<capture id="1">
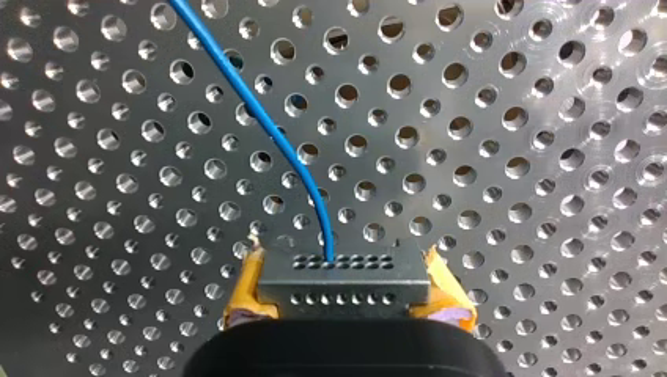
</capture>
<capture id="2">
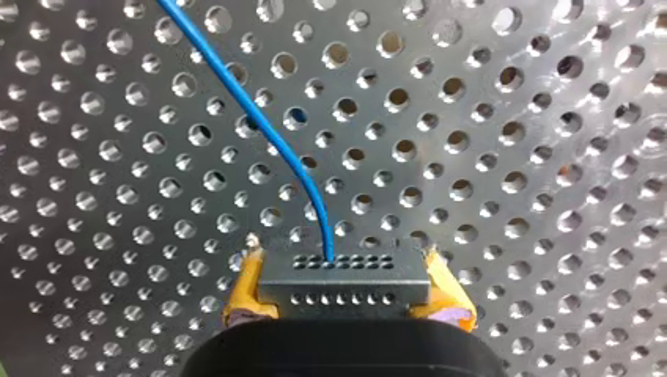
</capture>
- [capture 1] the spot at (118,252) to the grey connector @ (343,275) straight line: 14 centimeters
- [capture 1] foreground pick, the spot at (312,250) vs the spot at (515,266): The spot at (312,250)
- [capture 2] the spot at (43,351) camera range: 25 centimeters
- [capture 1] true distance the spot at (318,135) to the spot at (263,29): 4 centimeters
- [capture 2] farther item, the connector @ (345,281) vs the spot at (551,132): The spot at (551,132)
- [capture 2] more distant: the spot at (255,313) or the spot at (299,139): The spot at (299,139)
